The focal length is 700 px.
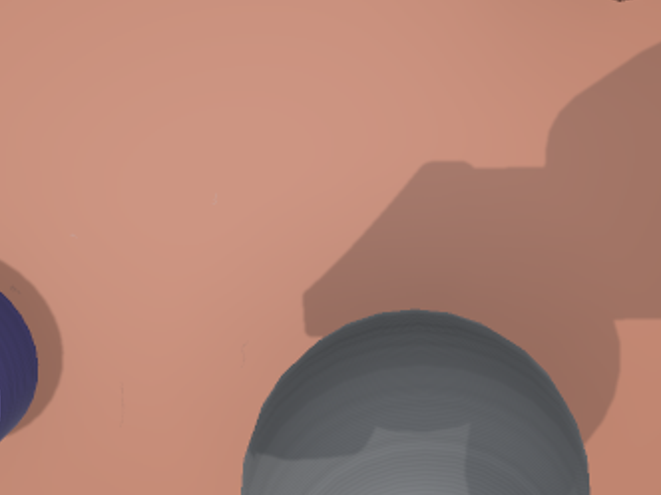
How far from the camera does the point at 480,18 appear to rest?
0.532 feet

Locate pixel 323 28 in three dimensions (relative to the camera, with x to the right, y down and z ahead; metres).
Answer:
(-0.001, -0.052, 0.166)

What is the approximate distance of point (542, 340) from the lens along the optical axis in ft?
0.599

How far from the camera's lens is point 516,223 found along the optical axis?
17.5 centimetres

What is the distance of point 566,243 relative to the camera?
17.5 centimetres

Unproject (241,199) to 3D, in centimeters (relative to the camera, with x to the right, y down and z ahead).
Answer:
(-2.2, -1.2, 17.8)

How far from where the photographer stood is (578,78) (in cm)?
16.4

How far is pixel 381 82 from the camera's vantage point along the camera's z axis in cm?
16.8

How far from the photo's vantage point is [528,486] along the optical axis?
4.77 inches

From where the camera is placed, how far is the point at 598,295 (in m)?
0.178

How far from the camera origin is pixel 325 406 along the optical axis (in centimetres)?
13.1
